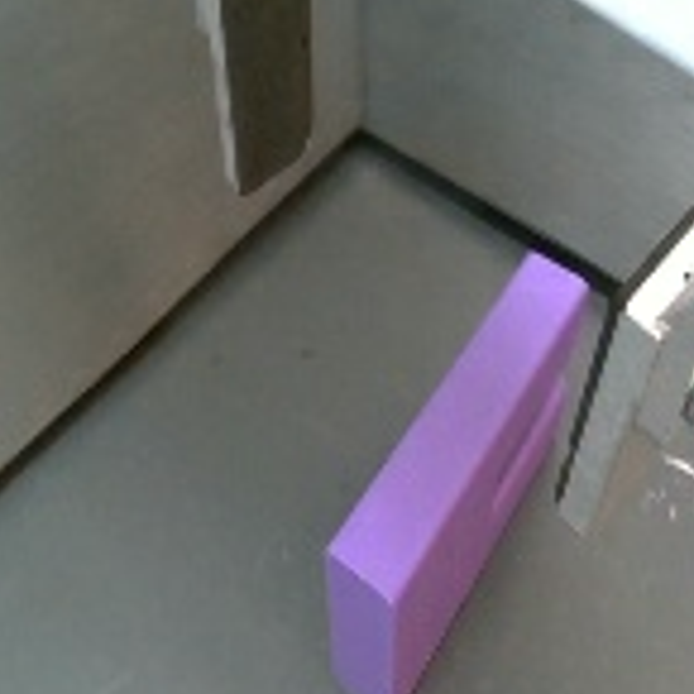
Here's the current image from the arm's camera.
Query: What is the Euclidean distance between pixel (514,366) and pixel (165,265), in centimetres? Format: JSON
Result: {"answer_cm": 14.3}
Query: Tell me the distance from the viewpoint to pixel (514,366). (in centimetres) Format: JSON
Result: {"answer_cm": 20.2}
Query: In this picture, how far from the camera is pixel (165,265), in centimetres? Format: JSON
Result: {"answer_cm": 28.5}
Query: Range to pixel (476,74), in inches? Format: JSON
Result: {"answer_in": 12.6}
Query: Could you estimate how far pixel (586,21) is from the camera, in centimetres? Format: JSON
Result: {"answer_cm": 30.0}
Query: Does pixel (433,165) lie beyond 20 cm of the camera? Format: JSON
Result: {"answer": true}
